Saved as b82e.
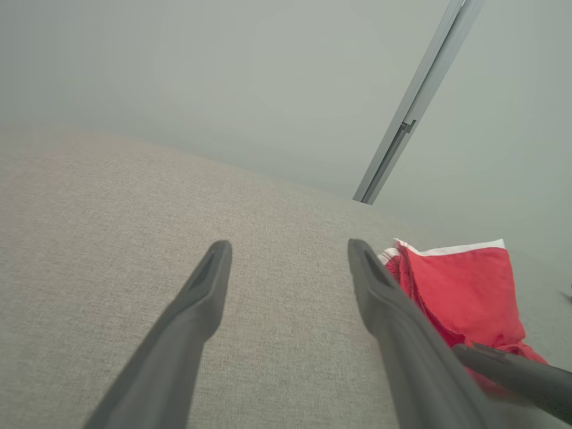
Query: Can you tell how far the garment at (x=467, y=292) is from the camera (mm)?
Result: 253
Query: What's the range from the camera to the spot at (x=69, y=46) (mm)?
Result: 594
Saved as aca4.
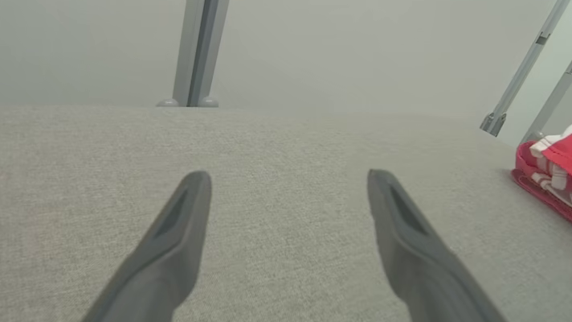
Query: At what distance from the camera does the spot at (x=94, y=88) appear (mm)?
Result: 587
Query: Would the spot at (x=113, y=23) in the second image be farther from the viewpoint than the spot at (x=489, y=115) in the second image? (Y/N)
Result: N
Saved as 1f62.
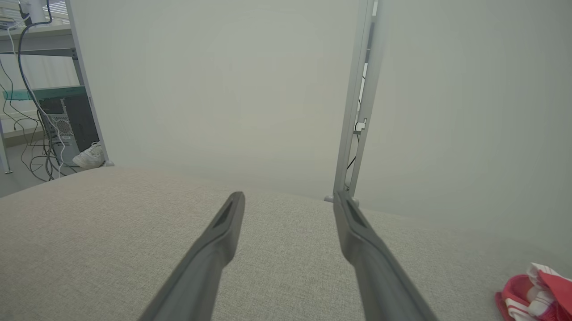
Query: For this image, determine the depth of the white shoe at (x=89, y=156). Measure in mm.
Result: 1040
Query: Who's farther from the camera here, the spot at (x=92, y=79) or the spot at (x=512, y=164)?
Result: spot at (x=92, y=79)
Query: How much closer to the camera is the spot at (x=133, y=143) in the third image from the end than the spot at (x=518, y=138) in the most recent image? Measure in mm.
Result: 101
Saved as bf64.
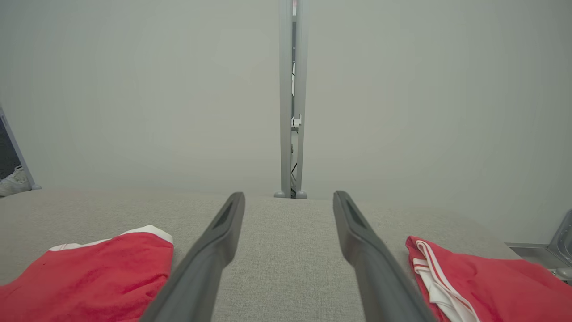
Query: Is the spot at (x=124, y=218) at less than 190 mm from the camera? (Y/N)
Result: N
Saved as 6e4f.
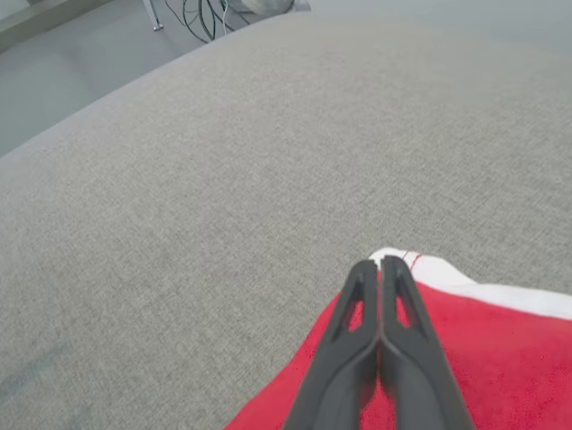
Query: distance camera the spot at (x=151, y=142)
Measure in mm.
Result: 345
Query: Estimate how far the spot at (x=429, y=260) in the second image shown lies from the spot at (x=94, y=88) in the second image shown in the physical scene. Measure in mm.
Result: 612
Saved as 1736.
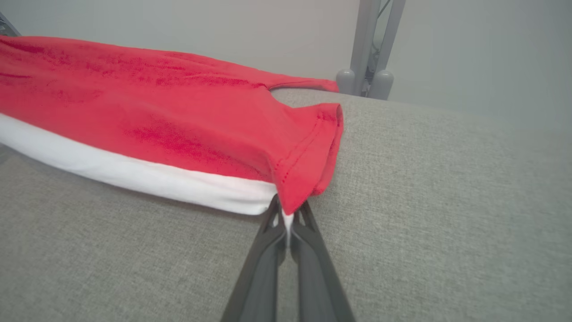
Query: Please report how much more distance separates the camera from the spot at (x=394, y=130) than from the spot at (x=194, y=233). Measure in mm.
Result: 42
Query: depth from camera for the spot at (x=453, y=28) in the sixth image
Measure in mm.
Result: 354
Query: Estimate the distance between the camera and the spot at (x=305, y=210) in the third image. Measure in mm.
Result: 404
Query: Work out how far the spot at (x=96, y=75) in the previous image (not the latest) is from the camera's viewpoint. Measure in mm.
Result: 1485
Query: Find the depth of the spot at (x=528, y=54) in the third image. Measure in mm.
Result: 476
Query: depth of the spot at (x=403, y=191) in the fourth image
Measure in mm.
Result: 717
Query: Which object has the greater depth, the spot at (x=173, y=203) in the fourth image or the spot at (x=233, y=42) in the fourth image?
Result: spot at (x=233, y=42) in the fourth image
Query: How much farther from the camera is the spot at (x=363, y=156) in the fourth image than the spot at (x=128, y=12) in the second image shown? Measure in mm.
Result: 148
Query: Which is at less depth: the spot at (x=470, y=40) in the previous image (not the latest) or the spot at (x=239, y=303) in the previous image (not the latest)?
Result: spot at (x=239, y=303) in the previous image (not the latest)
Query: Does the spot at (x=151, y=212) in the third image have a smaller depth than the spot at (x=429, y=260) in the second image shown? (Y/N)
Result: N
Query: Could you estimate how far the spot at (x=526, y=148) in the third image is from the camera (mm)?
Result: 531
